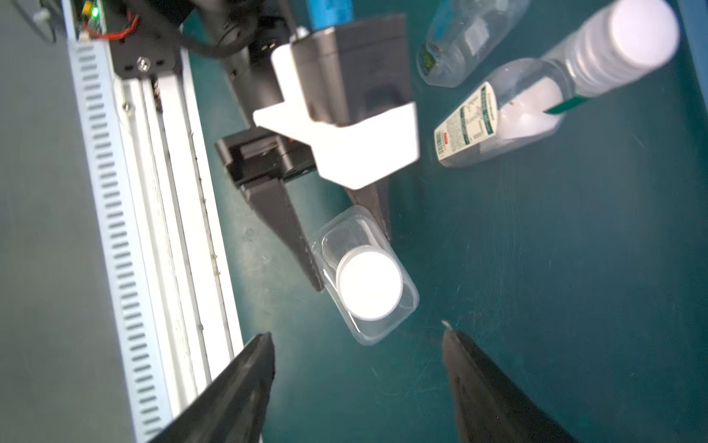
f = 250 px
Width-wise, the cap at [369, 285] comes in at 4 centimeters.
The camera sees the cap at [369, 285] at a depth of 14 centimeters.
